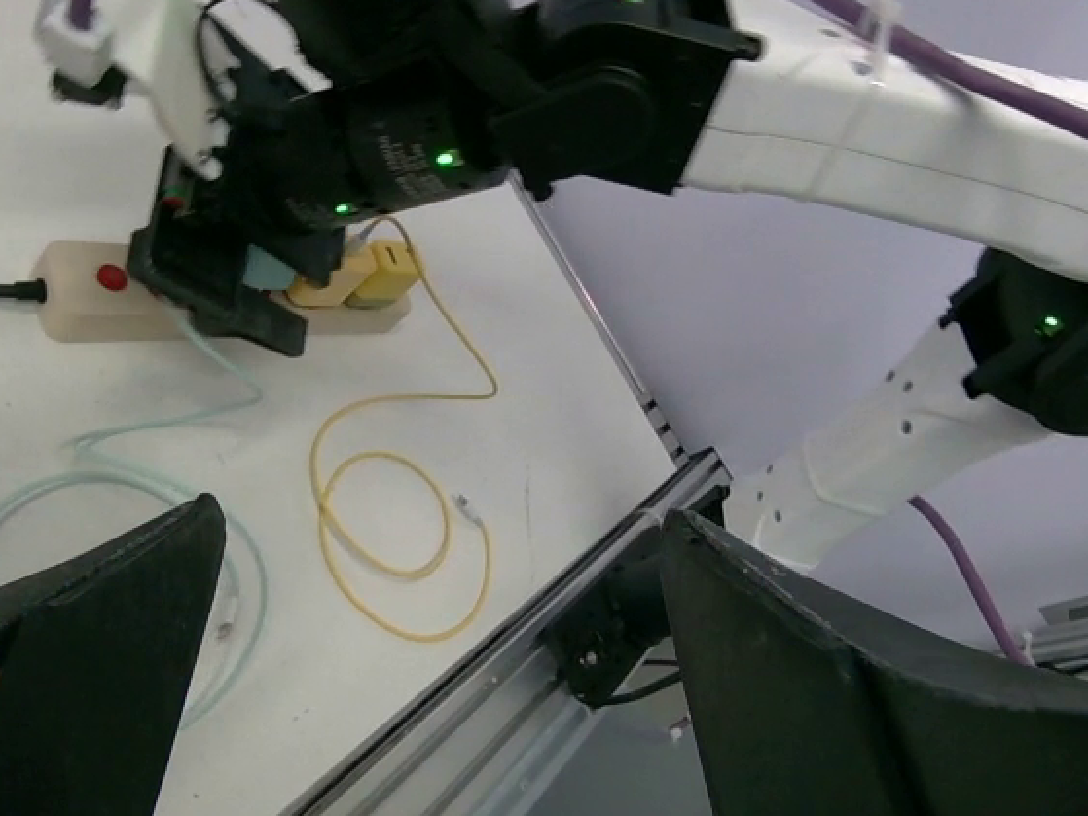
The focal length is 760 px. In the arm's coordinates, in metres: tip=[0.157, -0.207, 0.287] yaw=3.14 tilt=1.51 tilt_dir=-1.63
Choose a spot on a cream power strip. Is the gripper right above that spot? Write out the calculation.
Cream power strip: at (94, 304)
Where the gripper would land: (32, 751)
Offset right in the picture ≈ -0.045 m, ignoring height (the point only appears right of the landing spot because of the viewpoint)
Offset up in the picture ≈ 0.208 m
Picture right, in the arm's axes = (cos(yaw), sin(yaw)) = (cos(3.14), sin(3.14)) = (-1.000, 0.002)
Picture up, in the arm's axes = (-sin(yaw), cos(yaw)) = (-0.002, -1.000)
Move = offset right × picture right + offset up × picture up = -0.045 × (-1.000, 0.002) + 0.208 × (-0.002, -1.000) = (0.045, -0.208) m
Goal = tip + move = (0.157, -0.207) + (0.045, -0.208) = (0.202, -0.415) m
Length of the move = √(0.045² + (-0.208)²) = 0.213 m
Lined up (within 0.02 m)? 0.213 ≥ 0.02, so no
